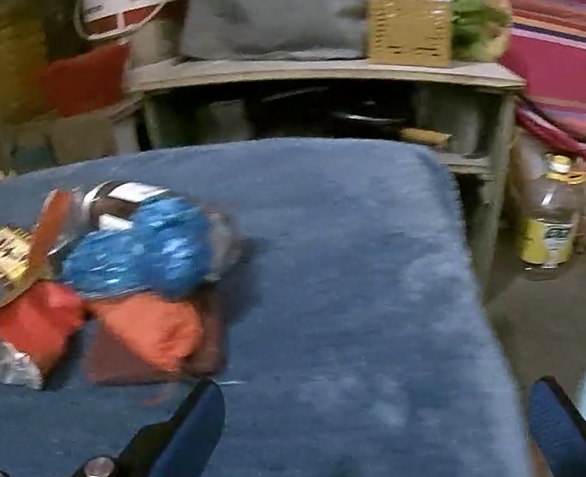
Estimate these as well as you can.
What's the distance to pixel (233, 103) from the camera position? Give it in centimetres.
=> 92.4 centimetres
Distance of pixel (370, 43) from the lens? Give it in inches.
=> 29.1 inches
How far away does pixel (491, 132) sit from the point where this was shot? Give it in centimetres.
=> 76.2 centimetres
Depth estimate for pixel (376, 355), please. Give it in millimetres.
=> 222 millimetres
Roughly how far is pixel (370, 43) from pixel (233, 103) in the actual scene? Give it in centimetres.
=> 33.9 centimetres
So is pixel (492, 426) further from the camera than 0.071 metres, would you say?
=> yep
